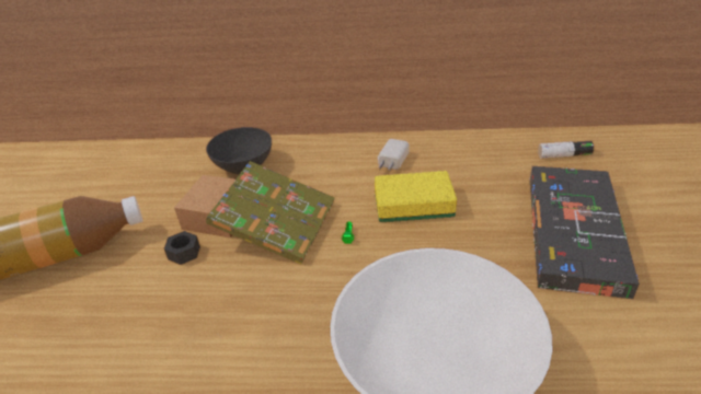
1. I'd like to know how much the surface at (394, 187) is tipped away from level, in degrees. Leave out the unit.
0
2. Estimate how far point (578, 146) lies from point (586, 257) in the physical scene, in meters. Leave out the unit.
0.211
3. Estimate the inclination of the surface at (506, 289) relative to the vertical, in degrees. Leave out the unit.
32
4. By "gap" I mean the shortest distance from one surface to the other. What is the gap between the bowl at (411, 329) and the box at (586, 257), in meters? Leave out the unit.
0.048
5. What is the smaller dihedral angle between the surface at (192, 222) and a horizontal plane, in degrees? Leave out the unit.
90
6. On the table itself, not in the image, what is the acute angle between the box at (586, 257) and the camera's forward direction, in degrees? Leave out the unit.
15
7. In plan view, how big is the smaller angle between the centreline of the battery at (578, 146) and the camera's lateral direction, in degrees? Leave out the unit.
3
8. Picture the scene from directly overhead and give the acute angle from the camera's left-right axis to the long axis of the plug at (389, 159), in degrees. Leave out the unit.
67
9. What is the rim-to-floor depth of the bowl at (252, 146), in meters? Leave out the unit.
0.033
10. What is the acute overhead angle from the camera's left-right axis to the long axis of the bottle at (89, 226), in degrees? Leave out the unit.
23
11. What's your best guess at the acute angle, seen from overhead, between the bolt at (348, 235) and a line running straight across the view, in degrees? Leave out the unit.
86
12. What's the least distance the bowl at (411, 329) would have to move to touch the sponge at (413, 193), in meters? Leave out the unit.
0.095
